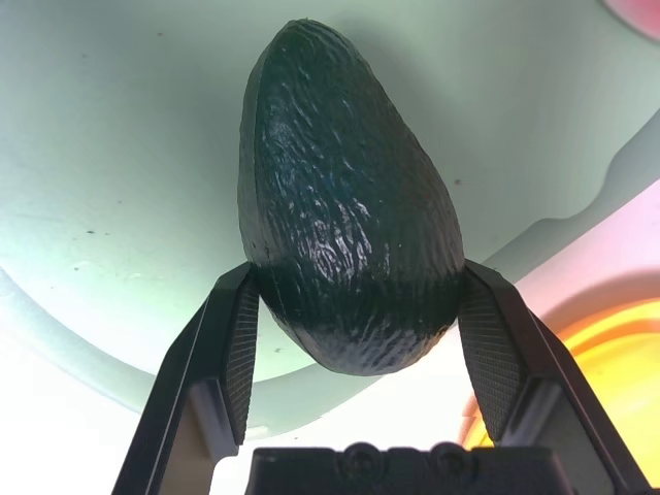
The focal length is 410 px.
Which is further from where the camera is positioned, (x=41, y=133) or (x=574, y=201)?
(x=574, y=201)

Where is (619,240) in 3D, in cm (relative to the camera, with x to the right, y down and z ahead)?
(13.5, -0.3, 18.4)

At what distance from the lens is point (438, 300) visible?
0.340 ft

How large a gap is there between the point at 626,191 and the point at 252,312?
16.9cm

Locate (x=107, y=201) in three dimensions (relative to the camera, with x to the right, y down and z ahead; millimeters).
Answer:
(-73, -15, 137)

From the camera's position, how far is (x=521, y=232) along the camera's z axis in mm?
172

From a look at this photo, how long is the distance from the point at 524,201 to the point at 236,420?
14.1 centimetres

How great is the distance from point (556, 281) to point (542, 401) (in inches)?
4.76

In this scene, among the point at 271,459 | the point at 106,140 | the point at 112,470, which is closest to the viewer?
the point at 271,459

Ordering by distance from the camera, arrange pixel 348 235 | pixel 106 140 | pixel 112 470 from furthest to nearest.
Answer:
1. pixel 112 470
2. pixel 106 140
3. pixel 348 235

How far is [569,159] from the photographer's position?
6.47 inches

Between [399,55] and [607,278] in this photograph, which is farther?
[607,278]

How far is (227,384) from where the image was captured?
0.083 metres

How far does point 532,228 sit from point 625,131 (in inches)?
2.07

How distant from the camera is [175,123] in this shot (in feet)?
0.433

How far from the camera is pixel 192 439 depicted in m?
0.078

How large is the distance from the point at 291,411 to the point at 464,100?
14.7 cm

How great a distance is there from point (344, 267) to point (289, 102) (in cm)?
4.1

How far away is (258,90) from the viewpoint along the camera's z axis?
98 mm

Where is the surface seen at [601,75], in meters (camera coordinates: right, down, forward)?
(0.106, -0.066, 0.154)

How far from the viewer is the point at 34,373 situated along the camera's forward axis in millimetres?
153

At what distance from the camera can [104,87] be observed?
0.407 feet
